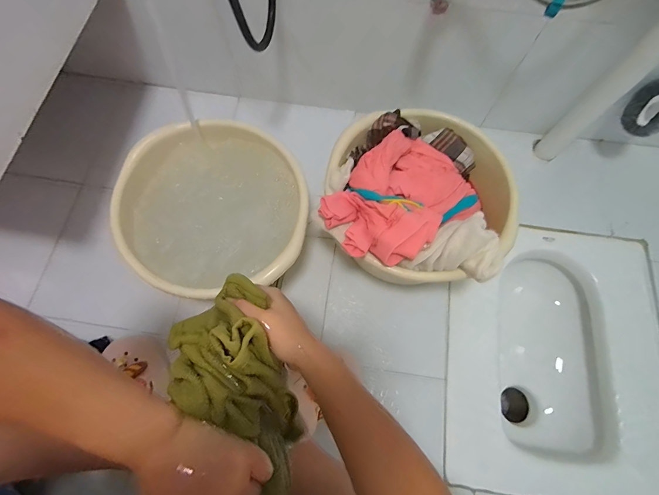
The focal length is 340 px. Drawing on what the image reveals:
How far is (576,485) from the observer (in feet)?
1.907

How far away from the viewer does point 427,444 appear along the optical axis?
609 mm

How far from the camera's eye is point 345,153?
63.9 cm

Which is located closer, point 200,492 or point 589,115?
point 200,492

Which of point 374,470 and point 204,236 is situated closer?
point 374,470

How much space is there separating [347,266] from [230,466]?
1.620ft

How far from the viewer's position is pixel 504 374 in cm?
79.5

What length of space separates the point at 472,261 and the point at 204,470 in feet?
1.397

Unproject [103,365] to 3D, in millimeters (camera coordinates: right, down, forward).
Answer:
(-158, 82, 236)

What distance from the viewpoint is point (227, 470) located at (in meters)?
0.266

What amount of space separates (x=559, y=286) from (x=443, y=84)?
1.686 ft

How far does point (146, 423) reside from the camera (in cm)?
26.0

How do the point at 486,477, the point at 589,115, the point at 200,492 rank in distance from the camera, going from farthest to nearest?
the point at 589,115
the point at 486,477
the point at 200,492

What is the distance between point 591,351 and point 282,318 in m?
0.718

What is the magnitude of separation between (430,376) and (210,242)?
48.2 centimetres

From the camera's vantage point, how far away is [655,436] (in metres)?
0.624

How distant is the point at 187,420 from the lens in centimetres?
27.1

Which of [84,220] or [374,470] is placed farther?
[84,220]

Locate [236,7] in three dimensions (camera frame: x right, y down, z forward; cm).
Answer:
(-13.3, -34.3, 48.5)

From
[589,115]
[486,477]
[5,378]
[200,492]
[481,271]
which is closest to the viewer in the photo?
[5,378]

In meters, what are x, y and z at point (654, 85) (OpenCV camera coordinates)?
(0.624, -0.311, 0.651)

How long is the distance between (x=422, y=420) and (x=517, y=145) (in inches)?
26.84

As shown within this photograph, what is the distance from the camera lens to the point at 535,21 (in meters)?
0.609
